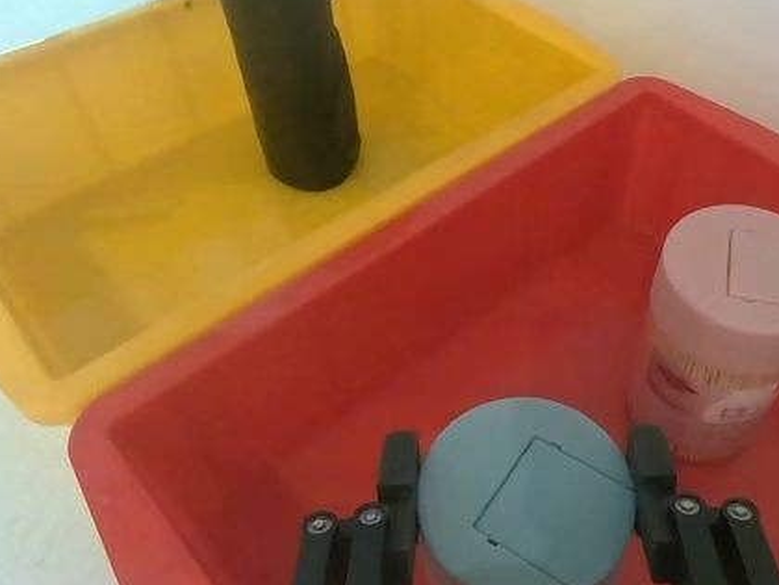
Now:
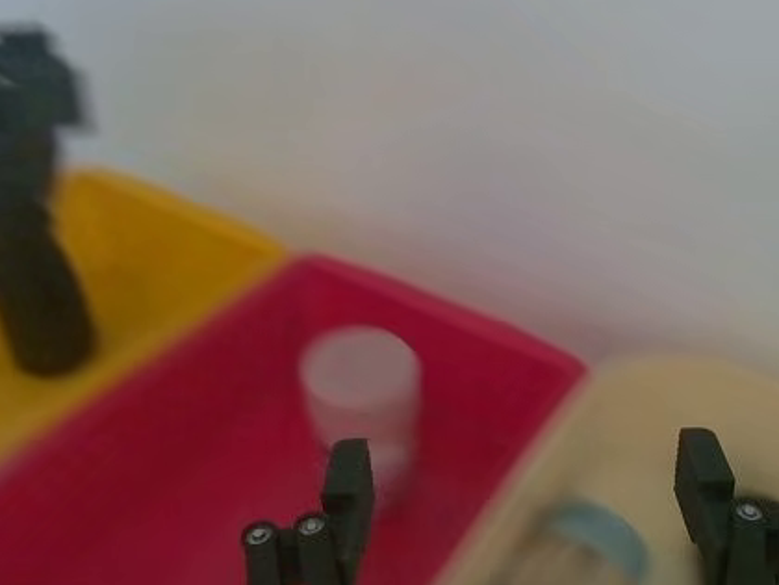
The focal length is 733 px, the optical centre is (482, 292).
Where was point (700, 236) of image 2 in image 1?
out of view
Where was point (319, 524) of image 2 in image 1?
on the gripper
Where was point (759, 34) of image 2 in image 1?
out of view
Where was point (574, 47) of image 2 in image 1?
out of view
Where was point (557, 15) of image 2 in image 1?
out of view
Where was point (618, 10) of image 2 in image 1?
out of view
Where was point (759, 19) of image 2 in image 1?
out of view
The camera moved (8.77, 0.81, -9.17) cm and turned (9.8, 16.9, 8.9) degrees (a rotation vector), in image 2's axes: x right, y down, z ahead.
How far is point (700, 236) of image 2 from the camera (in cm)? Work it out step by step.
In image 1: out of view, so can't triangulate
Estimated depth ≈ 31.0 cm
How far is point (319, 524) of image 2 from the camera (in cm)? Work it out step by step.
In image 1: it moves with the camera, so can't triangulate
Estimated depth ≈ 14.6 cm
